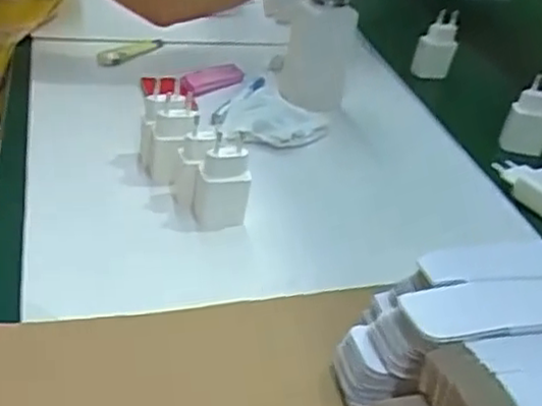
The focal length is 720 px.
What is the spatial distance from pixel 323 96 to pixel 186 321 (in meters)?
0.439

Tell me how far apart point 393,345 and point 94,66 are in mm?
497

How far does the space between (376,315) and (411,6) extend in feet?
3.498

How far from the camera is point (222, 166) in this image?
545 millimetres

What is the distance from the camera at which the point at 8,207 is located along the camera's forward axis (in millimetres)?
784

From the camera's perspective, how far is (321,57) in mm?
806

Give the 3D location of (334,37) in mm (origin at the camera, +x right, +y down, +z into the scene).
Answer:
(65, -175, 778)

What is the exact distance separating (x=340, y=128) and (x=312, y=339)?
0.304 m

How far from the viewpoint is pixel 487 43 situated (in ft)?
4.893

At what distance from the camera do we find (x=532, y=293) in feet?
1.419

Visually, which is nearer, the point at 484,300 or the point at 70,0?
the point at 484,300

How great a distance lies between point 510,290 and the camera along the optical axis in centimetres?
43.1

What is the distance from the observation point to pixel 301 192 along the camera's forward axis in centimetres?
65.7

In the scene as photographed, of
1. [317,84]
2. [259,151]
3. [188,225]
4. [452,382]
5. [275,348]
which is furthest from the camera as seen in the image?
[317,84]

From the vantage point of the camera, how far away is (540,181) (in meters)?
0.683

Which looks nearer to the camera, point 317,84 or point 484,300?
point 484,300

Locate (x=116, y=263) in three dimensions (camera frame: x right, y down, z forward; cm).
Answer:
(-13.4, 5.2, 60.9)

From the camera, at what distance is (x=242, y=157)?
55.2 cm

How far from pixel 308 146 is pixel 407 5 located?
2.569 ft

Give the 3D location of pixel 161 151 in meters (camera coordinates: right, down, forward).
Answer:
(-0.092, -0.043, 0.593)

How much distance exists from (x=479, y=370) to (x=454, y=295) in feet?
0.170

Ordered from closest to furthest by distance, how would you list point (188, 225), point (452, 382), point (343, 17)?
point (452, 382) < point (188, 225) < point (343, 17)
